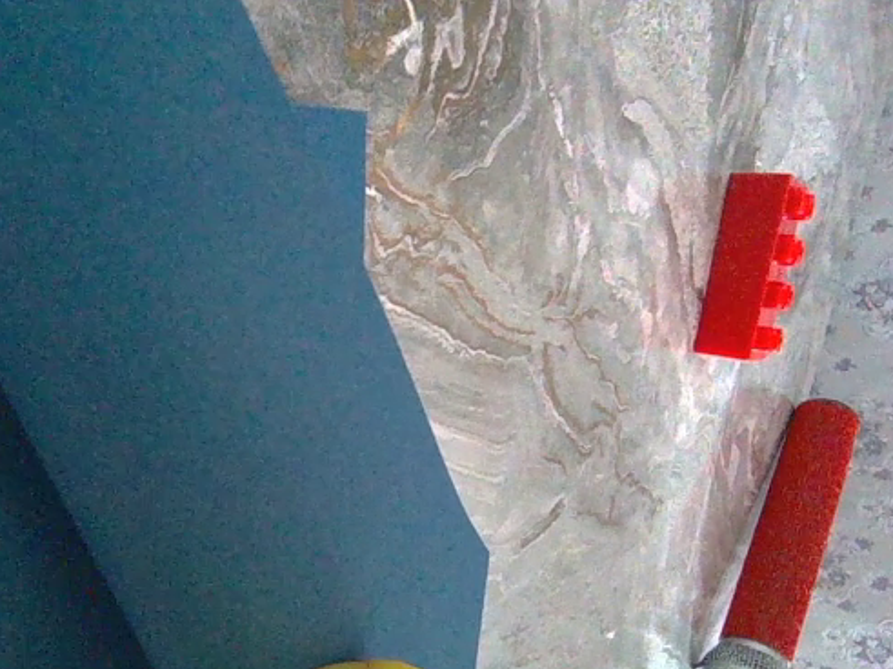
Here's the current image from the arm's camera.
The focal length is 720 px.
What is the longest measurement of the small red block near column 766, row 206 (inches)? Somewhere around 2.5 inches.
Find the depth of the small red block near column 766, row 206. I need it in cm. 24.2 centimeters from the camera.
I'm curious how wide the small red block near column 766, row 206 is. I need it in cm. Close to 2.6 centimeters.
